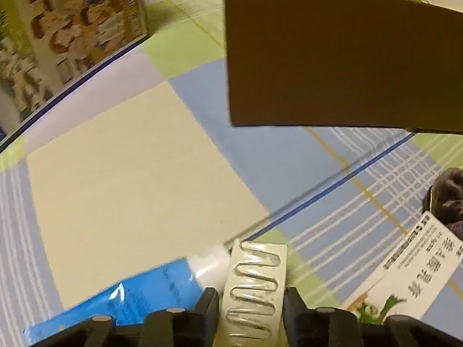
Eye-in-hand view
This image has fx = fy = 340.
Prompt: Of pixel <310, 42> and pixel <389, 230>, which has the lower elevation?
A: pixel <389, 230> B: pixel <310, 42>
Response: A

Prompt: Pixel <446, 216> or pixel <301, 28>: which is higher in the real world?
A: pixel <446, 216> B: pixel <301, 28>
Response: B

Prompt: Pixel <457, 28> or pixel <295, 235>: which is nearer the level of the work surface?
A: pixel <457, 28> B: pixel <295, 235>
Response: B

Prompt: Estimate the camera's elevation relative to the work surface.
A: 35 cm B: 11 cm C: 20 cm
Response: C

